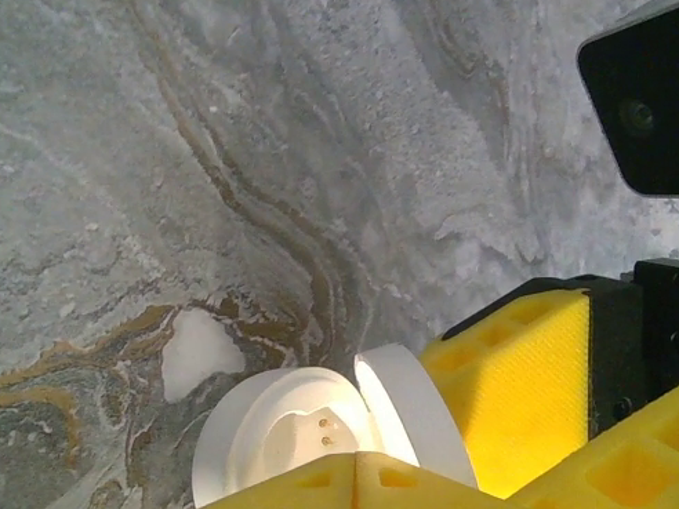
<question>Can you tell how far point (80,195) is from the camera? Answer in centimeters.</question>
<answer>around 9.7 centimeters</answer>
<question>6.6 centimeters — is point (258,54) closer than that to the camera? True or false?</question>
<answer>false</answer>
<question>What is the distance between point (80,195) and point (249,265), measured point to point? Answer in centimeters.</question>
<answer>around 4.1 centimeters</answer>
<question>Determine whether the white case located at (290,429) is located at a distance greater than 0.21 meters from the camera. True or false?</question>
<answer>false</answer>
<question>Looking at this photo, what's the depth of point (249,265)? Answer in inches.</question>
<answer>around 5.0 inches</answer>
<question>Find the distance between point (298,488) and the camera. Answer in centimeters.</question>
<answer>around 7.5 centimeters</answer>
